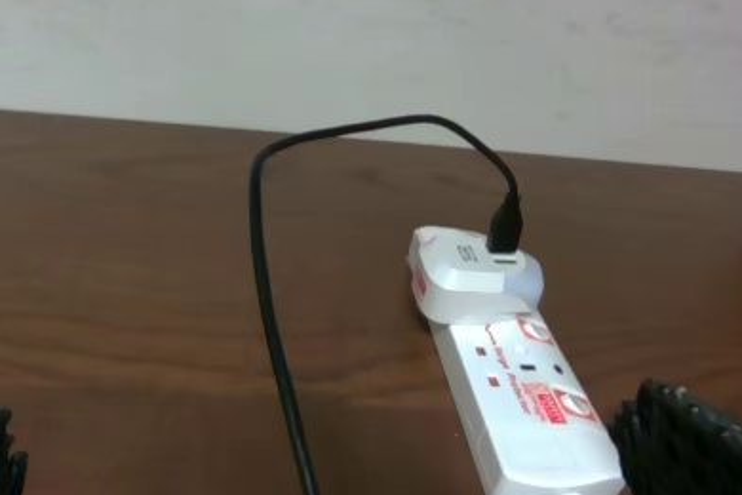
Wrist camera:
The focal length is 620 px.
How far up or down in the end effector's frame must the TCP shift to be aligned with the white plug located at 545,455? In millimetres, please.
Down: 131 millimetres.
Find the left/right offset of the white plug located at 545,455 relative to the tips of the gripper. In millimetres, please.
Right: 108 millimetres.
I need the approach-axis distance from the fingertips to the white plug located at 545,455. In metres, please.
Approx. 0.132 metres.
